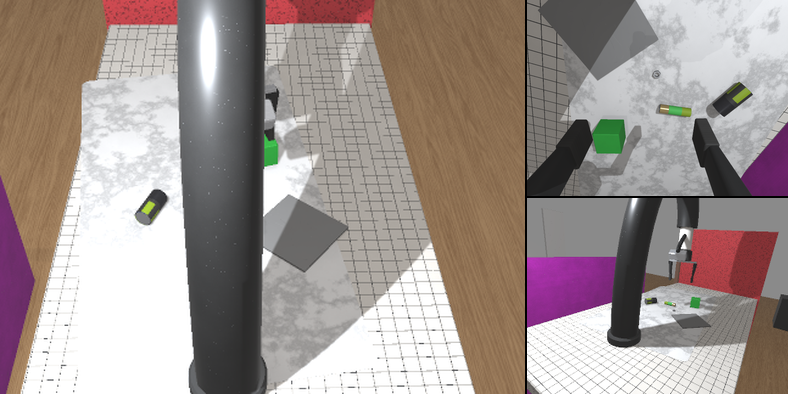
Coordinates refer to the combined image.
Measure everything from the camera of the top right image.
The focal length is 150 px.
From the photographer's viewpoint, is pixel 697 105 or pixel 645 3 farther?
pixel 697 105

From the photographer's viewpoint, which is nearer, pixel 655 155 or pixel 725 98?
pixel 725 98

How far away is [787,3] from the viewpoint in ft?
0.586

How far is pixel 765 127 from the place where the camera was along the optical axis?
0.263m

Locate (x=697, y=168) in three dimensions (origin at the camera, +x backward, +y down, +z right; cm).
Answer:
(-31.0, 14.5, 8.4)

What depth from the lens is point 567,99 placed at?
23.9 cm

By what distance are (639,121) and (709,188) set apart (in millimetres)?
241

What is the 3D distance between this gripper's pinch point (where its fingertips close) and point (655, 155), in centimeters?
20.5

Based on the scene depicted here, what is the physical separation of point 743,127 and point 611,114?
0.230 m

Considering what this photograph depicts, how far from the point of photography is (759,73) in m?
0.218

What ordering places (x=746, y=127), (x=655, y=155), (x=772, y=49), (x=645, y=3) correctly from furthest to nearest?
(x=655, y=155)
(x=746, y=127)
(x=772, y=49)
(x=645, y=3)

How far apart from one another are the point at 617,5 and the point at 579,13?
4.8 centimetres

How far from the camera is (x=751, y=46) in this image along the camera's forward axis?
0.661 feet

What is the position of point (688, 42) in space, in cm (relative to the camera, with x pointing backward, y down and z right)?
(-19.9, -7.4, 4.1)

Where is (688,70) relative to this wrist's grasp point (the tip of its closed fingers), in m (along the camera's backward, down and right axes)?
(-0.108, -0.063, 0.056)

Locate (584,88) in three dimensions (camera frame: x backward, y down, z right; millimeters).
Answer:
(-230, -14, -112)

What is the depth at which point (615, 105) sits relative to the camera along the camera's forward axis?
24.3cm

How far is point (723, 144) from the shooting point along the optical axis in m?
0.281

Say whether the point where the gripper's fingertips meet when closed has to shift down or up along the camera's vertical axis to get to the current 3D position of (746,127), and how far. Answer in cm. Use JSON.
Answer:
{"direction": "down", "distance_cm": 3.0}

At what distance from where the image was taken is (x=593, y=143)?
28.1cm

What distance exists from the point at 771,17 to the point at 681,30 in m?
0.112

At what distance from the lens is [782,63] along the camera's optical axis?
8.33 inches

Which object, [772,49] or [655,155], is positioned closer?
[772,49]

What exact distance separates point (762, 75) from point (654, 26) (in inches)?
6.74

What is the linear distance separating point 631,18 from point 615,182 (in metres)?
0.327

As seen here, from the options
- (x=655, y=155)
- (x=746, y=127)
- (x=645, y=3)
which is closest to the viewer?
(x=645, y=3)
